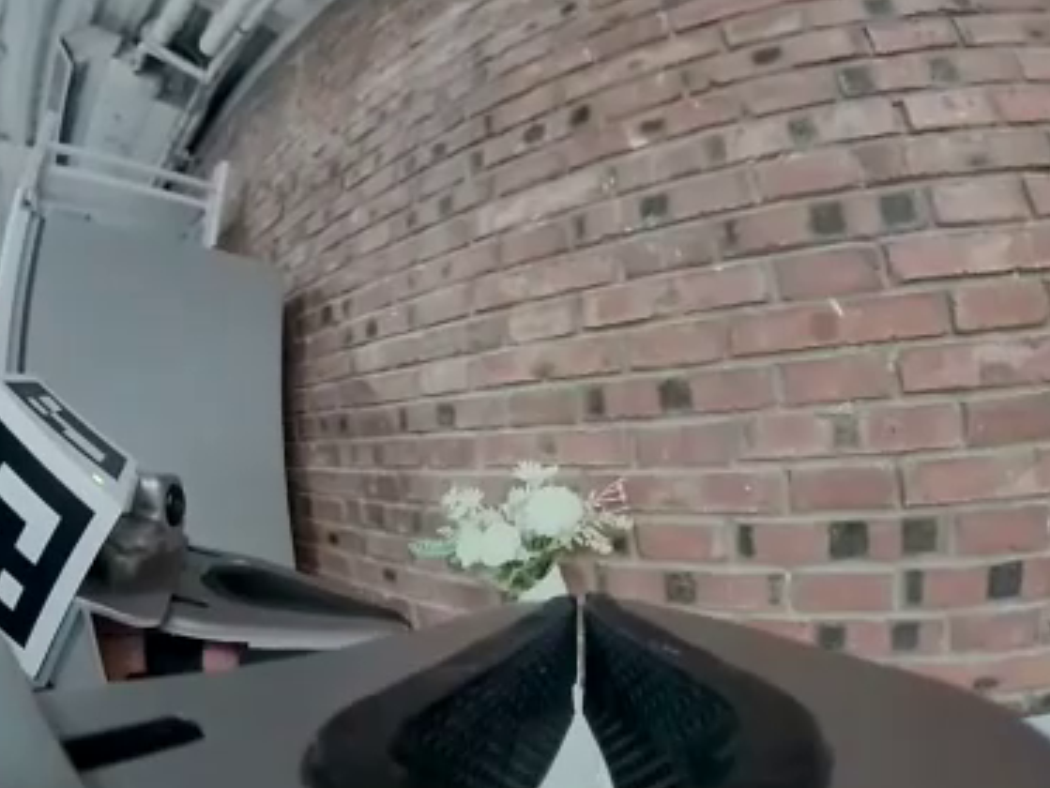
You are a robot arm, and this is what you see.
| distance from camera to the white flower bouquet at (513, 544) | 40.1 cm |
